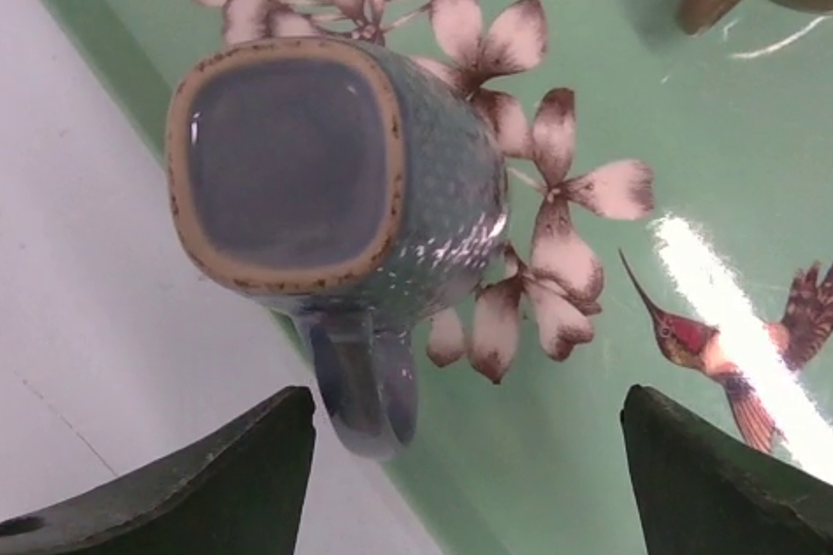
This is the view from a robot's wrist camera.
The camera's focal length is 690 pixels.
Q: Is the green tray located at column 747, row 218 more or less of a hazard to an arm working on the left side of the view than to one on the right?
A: Less
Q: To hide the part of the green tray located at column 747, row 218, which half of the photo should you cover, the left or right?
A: Right
